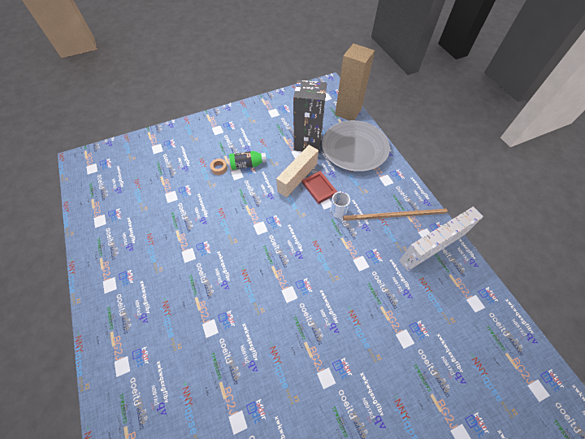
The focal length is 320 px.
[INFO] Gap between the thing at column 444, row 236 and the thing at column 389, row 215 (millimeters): 43
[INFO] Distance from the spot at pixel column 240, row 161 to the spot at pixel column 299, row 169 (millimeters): 186
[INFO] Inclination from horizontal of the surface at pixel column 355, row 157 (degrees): 0
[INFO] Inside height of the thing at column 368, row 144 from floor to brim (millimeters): 25
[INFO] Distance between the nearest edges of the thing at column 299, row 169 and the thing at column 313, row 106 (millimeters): 28
